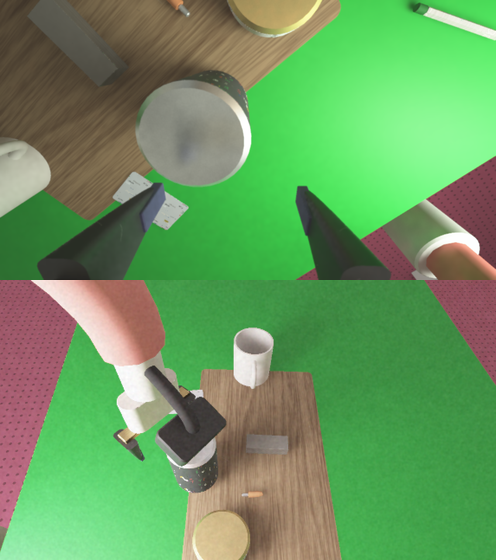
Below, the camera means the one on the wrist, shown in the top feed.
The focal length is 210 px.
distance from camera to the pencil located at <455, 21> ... 20 centimetres.
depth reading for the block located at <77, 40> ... 19 centimetres.
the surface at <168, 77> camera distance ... 22 centimetres.
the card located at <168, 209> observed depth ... 29 centimetres.
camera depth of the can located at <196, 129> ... 13 centimetres.
